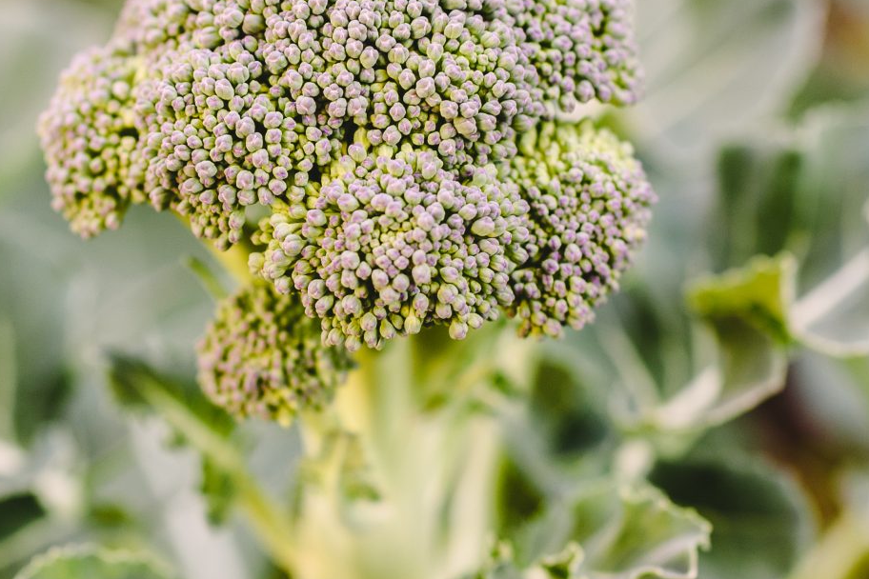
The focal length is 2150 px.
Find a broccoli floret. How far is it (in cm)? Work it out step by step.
Location: (365, 122)
Endpoints: (49, 112), (629, 147)
Size in the image = √((629 − 49)² + (147 − 112)²) = 581 px
True size ≈ 8.8 cm
Depth = focal length × true size / size in the image = 2150 × 8.8 / 581 = 32.6 cm
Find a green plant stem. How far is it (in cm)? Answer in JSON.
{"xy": [858, 547], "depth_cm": 44.4}
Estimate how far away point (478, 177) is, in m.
0.324
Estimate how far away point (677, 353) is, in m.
0.384
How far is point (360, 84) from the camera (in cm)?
32.4
